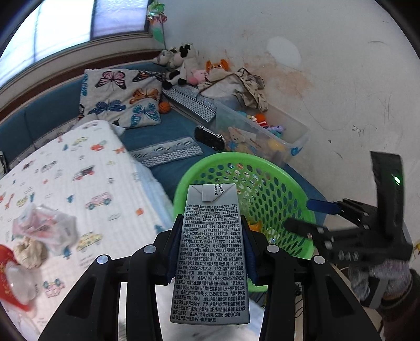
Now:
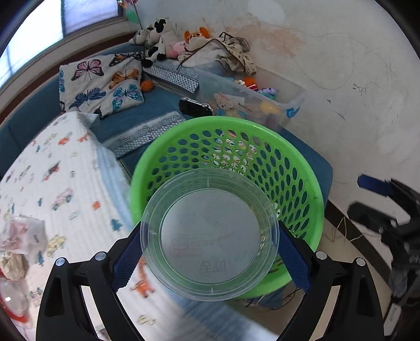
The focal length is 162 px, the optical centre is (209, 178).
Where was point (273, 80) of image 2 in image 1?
[282, 118]
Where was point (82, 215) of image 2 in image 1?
[123, 218]
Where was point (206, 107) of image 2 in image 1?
[220, 138]
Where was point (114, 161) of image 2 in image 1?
[152, 176]
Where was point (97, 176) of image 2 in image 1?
[138, 187]
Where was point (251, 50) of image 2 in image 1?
[265, 88]
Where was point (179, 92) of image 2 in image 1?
[194, 119]
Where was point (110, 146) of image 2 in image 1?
hidden
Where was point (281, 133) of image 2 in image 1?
[283, 168]
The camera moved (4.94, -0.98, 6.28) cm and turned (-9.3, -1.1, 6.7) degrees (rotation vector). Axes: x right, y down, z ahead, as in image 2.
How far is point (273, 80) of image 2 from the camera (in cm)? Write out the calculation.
Match in image 1: (282, 118)
Lens distortion: too large to triangulate
Estimated depth: about 63.6 cm
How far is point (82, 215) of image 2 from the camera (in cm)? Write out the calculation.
Match in image 1: (123, 218)
Lens distortion: too large to triangulate
Estimated depth: about 16.1 cm
